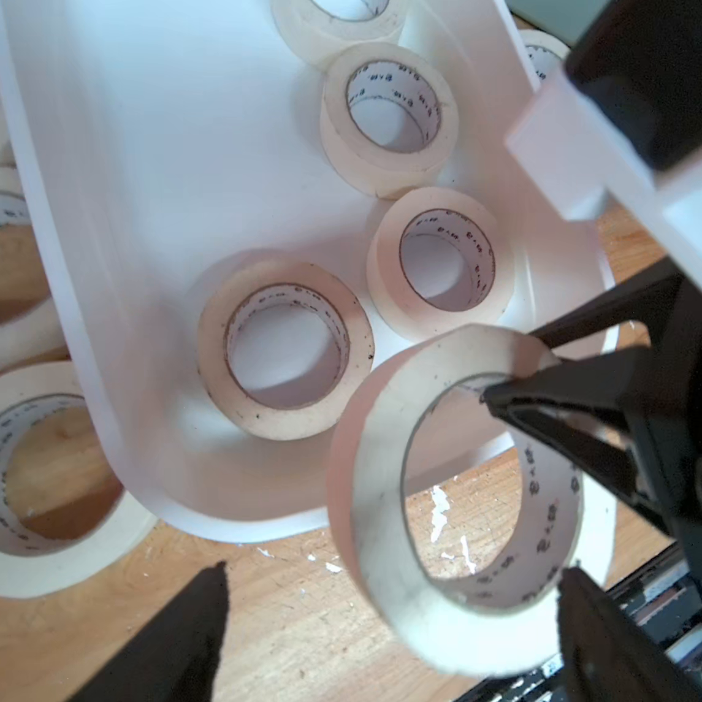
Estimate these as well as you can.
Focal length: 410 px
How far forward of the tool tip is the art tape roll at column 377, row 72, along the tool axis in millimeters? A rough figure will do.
Roughly 344 mm
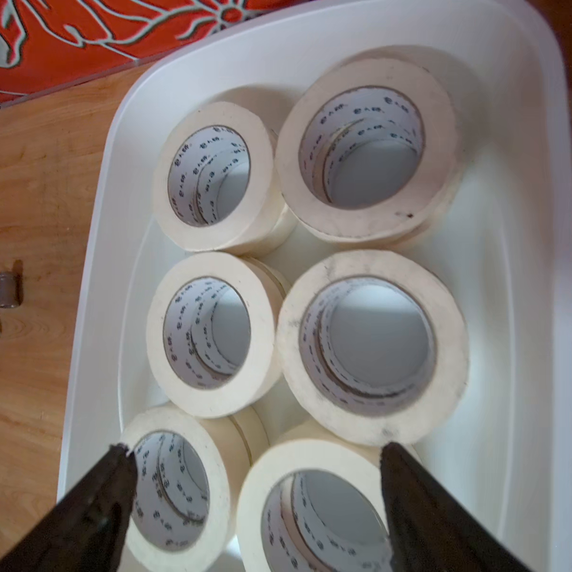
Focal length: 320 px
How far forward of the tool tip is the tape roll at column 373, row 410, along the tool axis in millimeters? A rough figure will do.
Roughly 86 mm
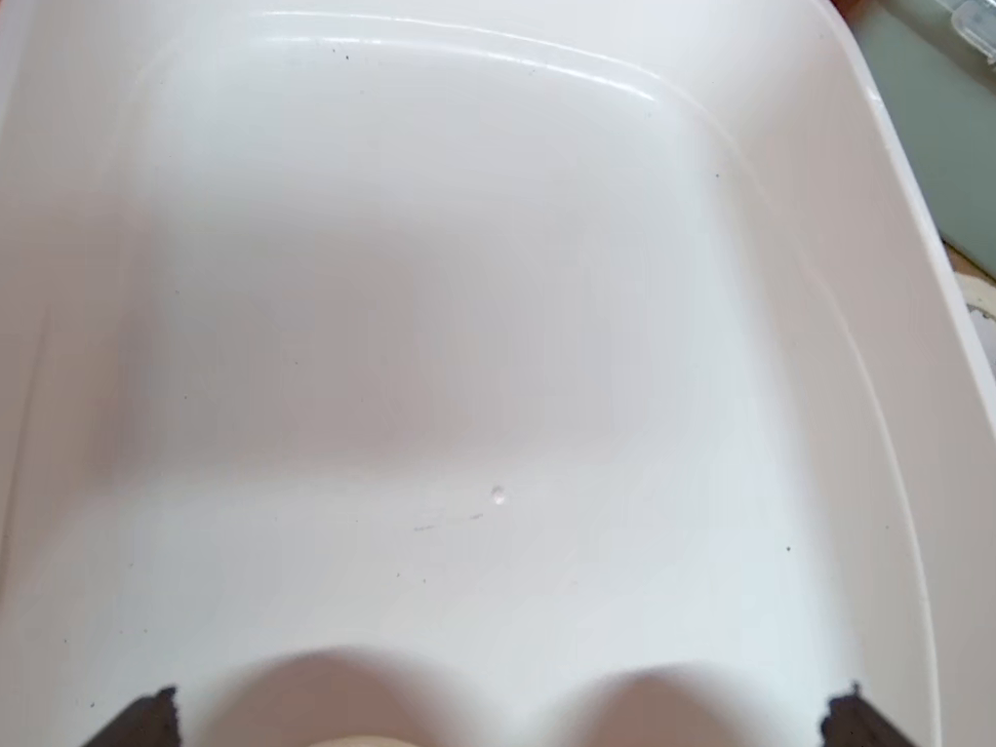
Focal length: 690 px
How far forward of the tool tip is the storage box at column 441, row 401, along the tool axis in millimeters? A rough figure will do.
Roughly 180 mm
